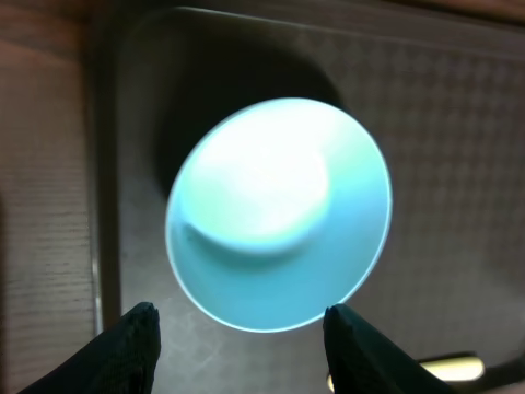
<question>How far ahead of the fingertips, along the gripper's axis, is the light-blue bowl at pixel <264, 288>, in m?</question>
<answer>0.094 m</answer>
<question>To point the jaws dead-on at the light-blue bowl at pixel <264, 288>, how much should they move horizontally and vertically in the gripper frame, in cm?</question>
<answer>1.4 cm to the right / 6.8 cm down</answer>
